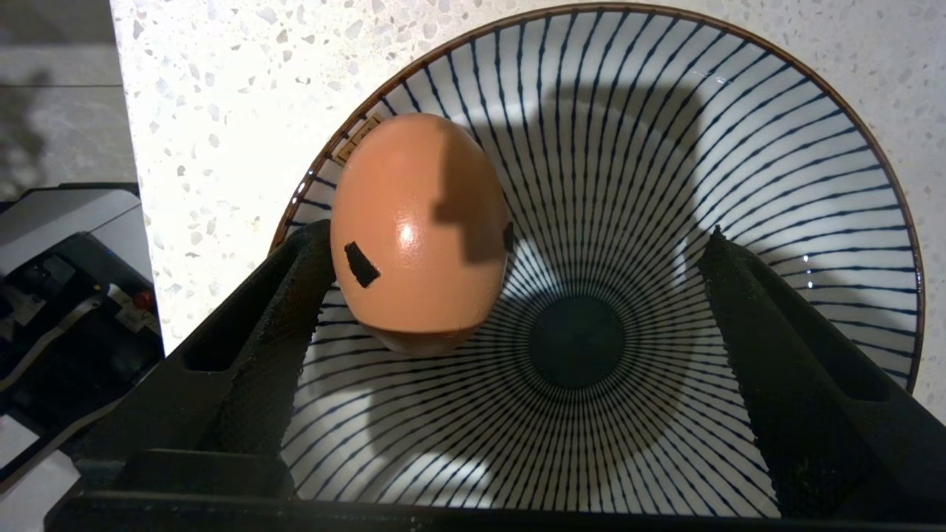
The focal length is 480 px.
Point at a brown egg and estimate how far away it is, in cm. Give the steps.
Pixel: (422, 227)
Edge pixels: (396, 350), (443, 119)
Apparent span = sqrt((443 - 396)^2 + (350 - 119)^2) = 236 px
Real span ≈ 4.7 cm
Distance = focal length * real span / apparent span = 480 * 4.7 / 236 = 9.6 cm
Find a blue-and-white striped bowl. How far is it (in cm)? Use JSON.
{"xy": [655, 126], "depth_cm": 11.9}
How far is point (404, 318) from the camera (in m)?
0.090
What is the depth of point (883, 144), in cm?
14.2
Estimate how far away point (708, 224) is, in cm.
12.9
